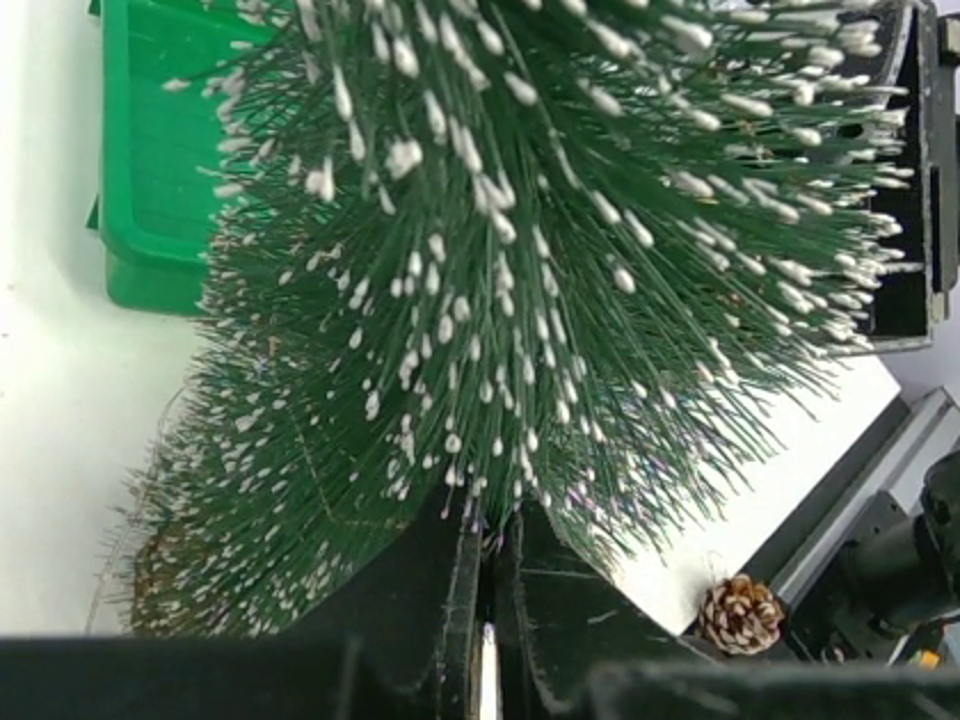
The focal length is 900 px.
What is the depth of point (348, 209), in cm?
12.3
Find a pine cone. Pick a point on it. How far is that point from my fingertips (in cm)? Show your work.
Where the fingertips would meet: at (485, 487), depth ≈ 14.9 cm
Pine cone: at (739, 616), depth ≈ 50.5 cm
Forward = object depth − fingertip depth = 50.5 − 14.9 = 35.6 cm
Right of the fingertips ≈ 14.6 cm
Down from the fingertips ≈ 11.9 cm
Distance = √(forward² + right² + down²) = √(35.6² + 14.6² + 11.9²) = 40.3 cm
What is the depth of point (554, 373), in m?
0.119
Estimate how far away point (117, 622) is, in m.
0.347
